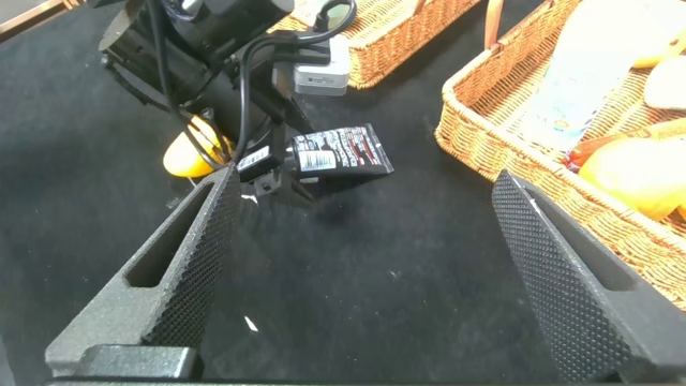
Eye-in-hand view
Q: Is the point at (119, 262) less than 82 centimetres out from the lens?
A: yes
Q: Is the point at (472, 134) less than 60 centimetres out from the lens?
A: yes
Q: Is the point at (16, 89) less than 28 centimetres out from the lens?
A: no
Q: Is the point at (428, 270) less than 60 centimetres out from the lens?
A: yes
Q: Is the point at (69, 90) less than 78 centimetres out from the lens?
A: yes
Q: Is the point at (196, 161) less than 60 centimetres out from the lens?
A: yes
